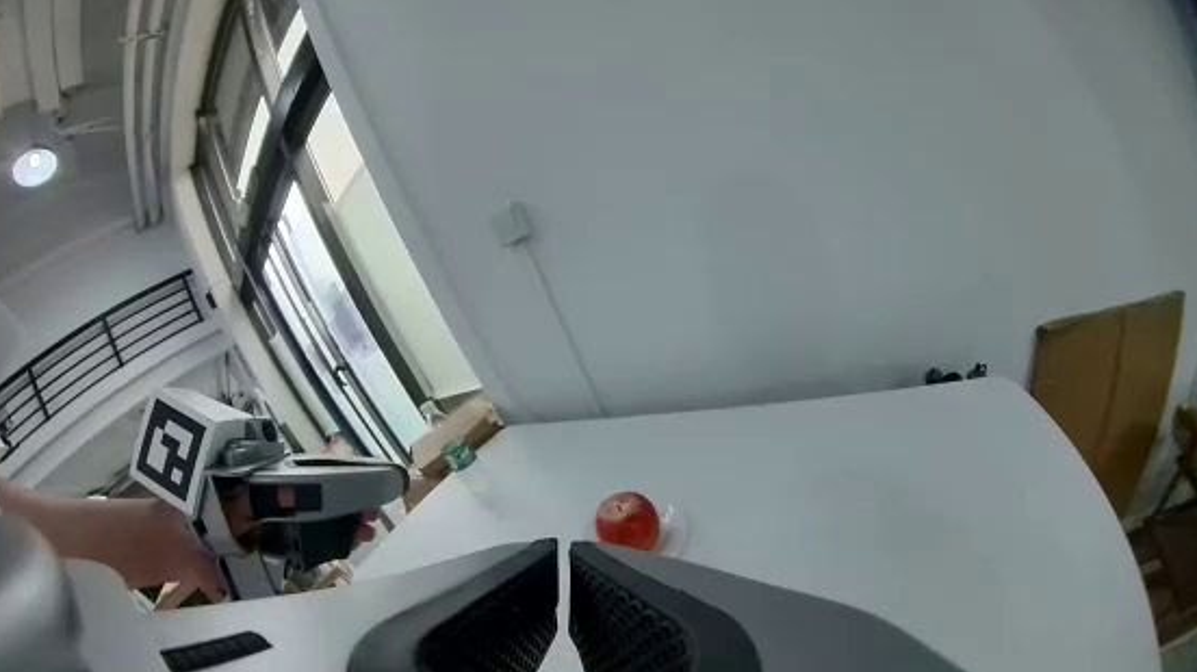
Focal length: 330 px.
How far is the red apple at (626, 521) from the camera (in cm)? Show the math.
True span ≈ 7.4 cm
Endpoints: (595, 521), (658, 521)
Apparent span = 658 - 595 = 63 px
Distance from the camera = focal length * true span / apparent span = 330 * 7.4 / 63 = 38.8 cm
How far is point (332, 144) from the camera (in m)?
1.217
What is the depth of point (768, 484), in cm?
37.7
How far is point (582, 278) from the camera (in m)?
0.696
